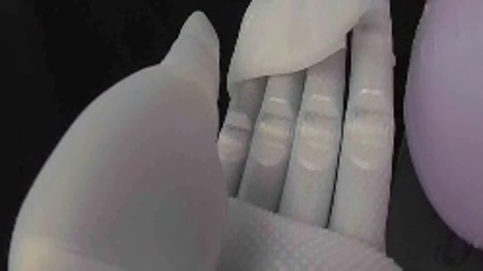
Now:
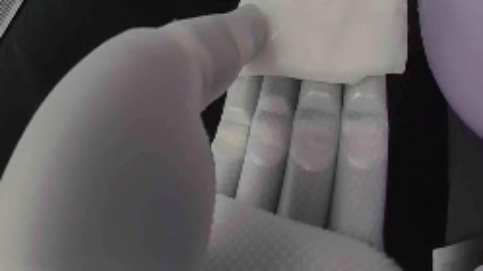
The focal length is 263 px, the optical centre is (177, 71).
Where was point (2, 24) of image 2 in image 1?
out of view
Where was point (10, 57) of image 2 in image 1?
out of view
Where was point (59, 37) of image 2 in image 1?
out of view
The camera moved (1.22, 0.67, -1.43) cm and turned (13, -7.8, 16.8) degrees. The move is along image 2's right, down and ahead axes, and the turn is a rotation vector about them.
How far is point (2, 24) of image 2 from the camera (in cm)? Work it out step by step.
Same point in image 1: out of view, so can't triangulate
Estimated depth ≈ 116.0 cm
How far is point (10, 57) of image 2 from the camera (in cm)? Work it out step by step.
Same point in image 1: out of view, so can't triangulate
Estimated depth ≈ 106.4 cm
